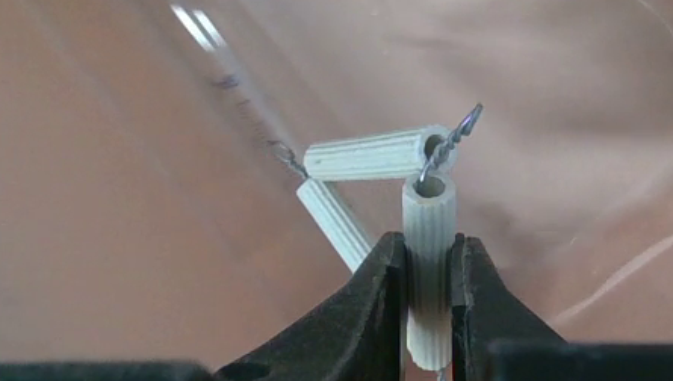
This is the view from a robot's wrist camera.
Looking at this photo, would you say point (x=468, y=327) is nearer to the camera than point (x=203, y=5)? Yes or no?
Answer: Yes.
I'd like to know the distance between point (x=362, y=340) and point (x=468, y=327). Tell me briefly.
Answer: The direct distance between point (x=362, y=340) and point (x=468, y=327) works out to 15 mm.
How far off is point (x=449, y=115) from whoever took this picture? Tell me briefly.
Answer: The z-distance from the camera to point (x=449, y=115) is 243 mm.
